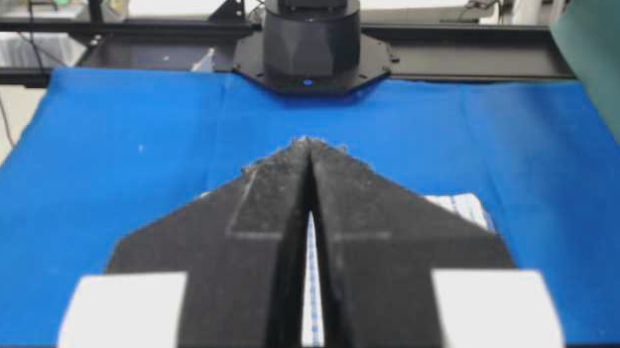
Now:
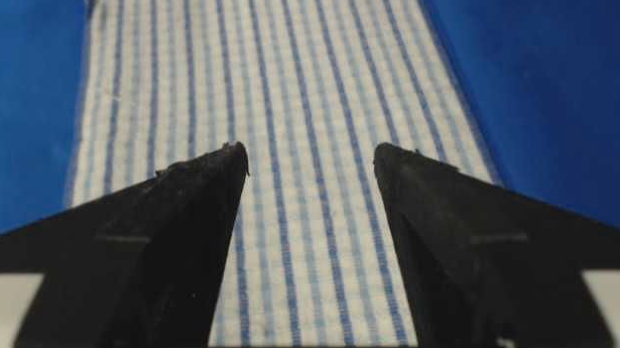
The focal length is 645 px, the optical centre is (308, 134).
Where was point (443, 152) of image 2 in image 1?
out of view
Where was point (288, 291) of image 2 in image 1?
out of view
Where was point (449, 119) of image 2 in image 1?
out of view
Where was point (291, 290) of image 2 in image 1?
out of view
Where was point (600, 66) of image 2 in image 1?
out of view
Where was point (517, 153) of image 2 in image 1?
out of view
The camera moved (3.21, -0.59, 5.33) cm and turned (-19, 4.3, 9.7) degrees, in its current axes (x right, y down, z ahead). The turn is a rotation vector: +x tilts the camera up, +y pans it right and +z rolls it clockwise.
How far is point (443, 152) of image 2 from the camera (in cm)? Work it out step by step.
Match in image 1: out of view, so can't triangulate
Depth ≈ 41.0 cm
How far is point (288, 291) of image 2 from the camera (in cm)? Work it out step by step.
Match in image 1: out of view, so can't triangulate
Depth ≈ 35.5 cm
